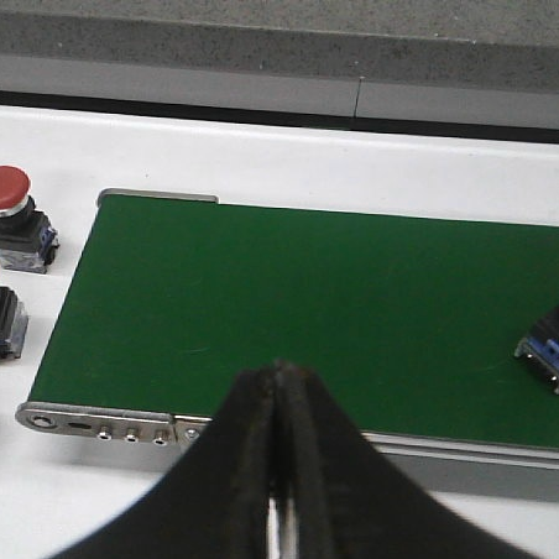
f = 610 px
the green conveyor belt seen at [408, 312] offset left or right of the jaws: 8.2cm right
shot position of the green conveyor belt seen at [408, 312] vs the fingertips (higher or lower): higher
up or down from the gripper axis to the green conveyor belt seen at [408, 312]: down
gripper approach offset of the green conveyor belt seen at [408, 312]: 21.9cm
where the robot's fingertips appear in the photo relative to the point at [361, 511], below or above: above
